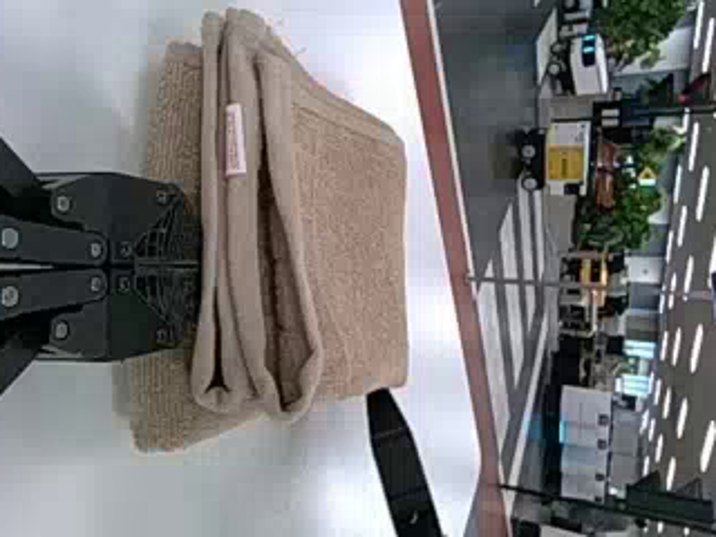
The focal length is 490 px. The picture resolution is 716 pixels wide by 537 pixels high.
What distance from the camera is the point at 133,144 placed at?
21.8 centimetres

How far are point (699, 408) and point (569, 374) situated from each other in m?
1.77

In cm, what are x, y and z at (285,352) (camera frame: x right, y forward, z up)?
(-3.3, 22.5, -3.9)

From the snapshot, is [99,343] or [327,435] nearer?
[99,343]

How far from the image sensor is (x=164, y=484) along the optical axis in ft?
0.79

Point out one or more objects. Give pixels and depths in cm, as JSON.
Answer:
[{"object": "small white tag", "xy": [236, 139], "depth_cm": 21.1}]

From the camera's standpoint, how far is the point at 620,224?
734.7 cm

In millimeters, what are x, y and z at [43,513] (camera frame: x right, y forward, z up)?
(-119, 185, -93)

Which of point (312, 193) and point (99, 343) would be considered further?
point (312, 193)

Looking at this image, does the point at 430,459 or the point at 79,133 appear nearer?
the point at 79,133

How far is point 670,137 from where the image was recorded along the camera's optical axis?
6.60 meters

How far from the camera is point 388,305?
329 millimetres

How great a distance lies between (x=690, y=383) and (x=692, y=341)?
636 millimetres

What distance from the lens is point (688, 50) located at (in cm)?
685.7

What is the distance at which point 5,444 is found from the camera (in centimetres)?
17.5

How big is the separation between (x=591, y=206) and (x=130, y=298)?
7.97m

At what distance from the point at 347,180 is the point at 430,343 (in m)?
0.30

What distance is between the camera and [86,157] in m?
0.20
